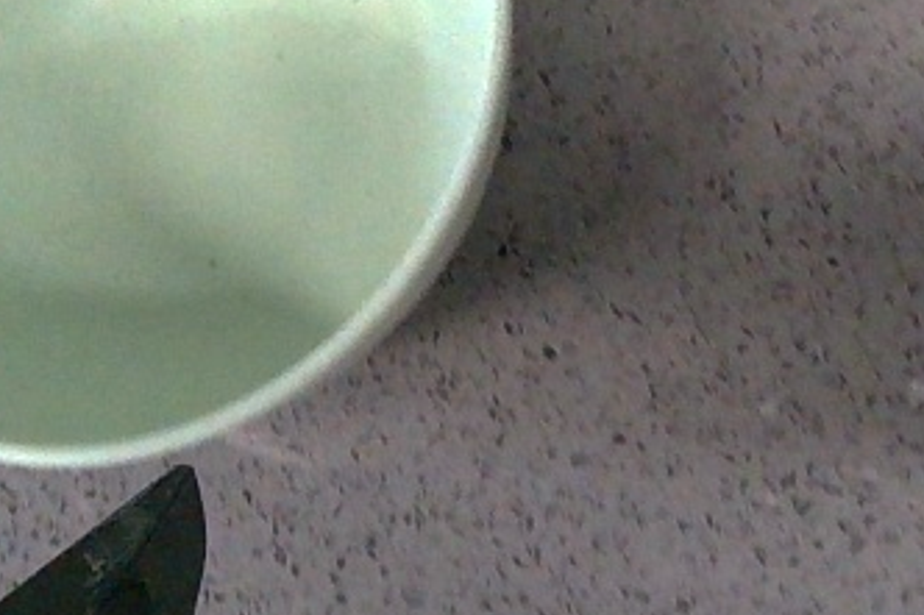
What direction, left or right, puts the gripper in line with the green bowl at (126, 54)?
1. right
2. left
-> 2. left
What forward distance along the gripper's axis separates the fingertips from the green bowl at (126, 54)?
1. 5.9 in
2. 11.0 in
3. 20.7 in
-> 1. 5.9 in
